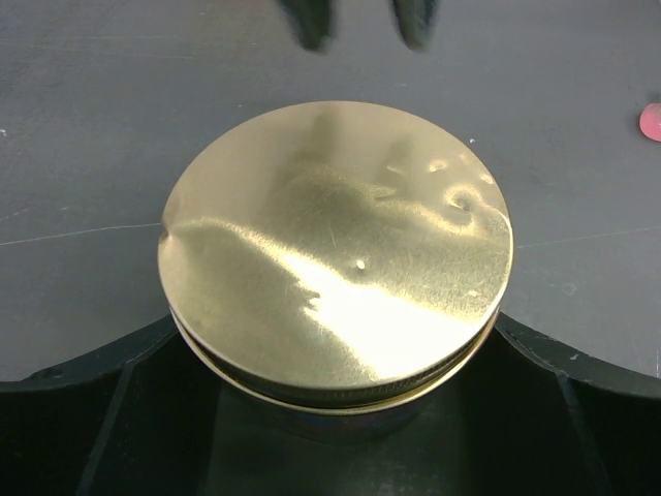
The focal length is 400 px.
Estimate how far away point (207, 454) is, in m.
0.121
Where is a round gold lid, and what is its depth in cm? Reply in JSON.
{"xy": [336, 242], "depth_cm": 8.7}
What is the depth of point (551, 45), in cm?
24.5
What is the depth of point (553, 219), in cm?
17.6
